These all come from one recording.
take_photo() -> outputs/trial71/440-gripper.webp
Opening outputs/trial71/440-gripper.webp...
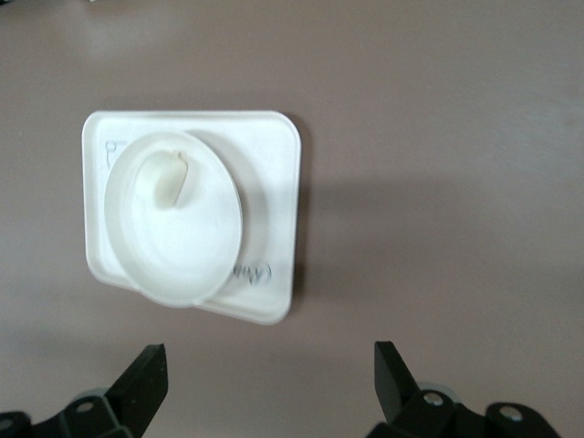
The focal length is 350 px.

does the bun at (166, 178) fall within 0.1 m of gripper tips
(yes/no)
no
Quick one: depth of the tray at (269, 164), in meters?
0.358
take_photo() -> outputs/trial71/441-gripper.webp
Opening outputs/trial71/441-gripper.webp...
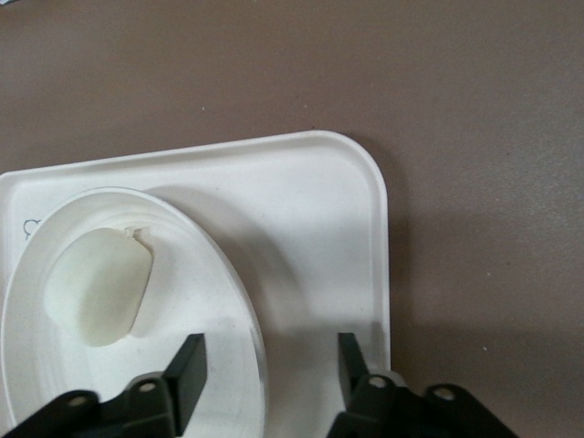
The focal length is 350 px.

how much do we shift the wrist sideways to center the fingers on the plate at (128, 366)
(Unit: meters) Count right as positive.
-0.093
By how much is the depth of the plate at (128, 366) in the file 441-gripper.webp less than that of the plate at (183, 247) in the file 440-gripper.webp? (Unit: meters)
0.196
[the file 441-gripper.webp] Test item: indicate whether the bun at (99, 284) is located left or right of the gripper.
left
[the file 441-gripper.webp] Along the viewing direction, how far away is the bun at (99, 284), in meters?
0.181
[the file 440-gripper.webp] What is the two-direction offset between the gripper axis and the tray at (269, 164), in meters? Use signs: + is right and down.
(-0.012, -0.093)
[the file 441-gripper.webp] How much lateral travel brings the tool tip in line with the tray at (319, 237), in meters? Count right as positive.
+0.023
